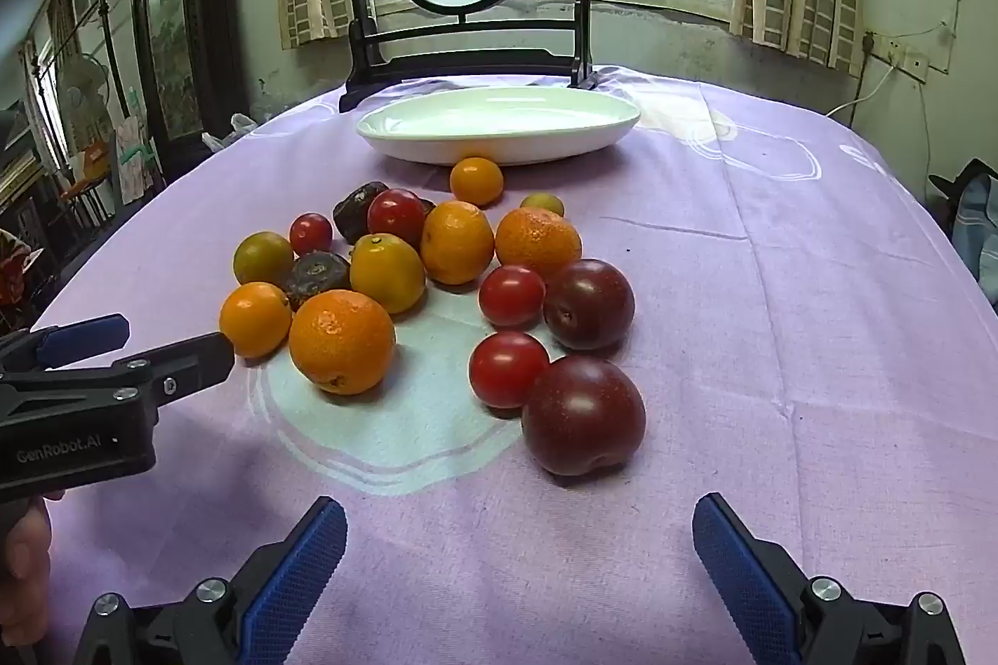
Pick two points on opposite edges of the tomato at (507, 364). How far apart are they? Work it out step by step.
Real span ≈ 3.0 cm
Edges: (483, 403), (527, 334)
Span in pixels = √((527 − 483)² + (403 − 334)²) = 82 px
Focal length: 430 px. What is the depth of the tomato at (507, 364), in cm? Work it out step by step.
Depth = focal length × real span ÷ span in pixels = 430 × 3.0 ÷ 82 = 15.7 cm
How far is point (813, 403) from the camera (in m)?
0.163
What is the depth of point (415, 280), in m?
0.198
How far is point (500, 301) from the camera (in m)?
0.189
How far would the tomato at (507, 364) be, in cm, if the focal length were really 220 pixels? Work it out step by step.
Depth = focal length × real span ÷ span in pixels = 220 × 3.0 ÷ 82 = 8.0 cm
